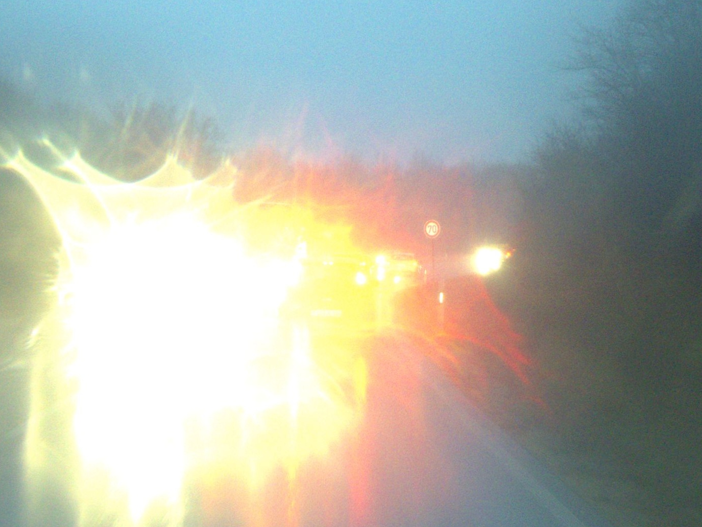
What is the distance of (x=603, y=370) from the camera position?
2071 cm

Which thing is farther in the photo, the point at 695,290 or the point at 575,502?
the point at 695,290

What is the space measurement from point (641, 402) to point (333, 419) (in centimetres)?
1158

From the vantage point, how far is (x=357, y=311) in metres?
28.7

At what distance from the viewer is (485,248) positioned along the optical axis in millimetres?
73316

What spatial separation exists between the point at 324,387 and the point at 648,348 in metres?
8.44

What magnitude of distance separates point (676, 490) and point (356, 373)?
56.2 feet

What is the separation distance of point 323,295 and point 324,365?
1142 mm

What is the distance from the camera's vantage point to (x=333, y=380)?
94.1 ft

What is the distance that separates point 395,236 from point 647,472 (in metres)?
61.3

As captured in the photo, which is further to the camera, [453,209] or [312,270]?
[453,209]

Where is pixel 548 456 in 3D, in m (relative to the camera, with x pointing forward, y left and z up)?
(13.47, -1.52, -1.47)

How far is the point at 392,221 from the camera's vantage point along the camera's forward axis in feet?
242

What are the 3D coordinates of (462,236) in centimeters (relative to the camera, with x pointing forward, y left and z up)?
(7335, -465, 110)

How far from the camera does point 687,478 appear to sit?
39.0 feet

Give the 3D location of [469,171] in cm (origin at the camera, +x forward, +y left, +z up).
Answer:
(7332, -496, 382)

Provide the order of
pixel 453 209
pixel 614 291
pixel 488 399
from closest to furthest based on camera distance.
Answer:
pixel 488 399 < pixel 614 291 < pixel 453 209

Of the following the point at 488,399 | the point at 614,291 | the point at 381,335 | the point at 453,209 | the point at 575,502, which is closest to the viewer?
the point at 575,502

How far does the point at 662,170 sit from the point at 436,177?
34658 millimetres

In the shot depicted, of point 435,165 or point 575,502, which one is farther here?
point 435,165

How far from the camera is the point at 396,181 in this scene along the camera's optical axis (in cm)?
7338

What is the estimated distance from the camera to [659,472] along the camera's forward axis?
1212 centimetres

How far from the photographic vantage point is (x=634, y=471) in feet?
41.0
